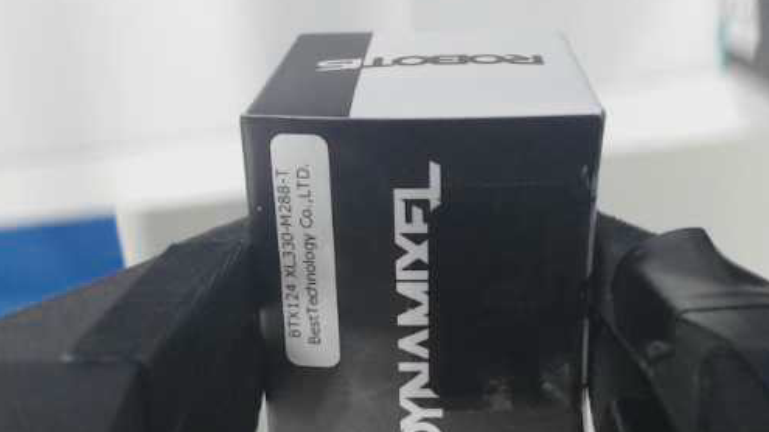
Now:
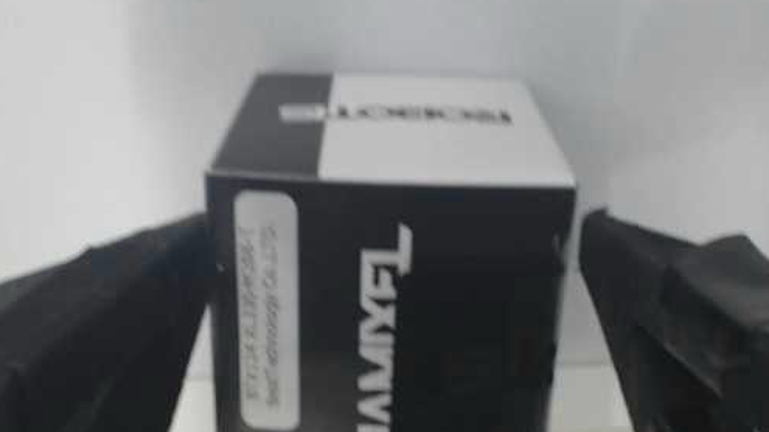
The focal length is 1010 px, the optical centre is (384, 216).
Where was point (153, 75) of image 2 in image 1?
out of view
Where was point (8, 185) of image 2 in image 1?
out of view
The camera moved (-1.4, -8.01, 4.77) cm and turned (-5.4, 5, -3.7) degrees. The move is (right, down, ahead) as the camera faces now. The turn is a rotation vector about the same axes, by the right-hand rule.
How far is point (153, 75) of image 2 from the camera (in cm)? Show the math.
In image 1: out of view, so can't triangulate
Depth by eye ≈ 18.2 cm
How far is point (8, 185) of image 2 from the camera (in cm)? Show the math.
In image 1: out of view, so can't triangulate
Depth by eye ≈ 19.0 cm
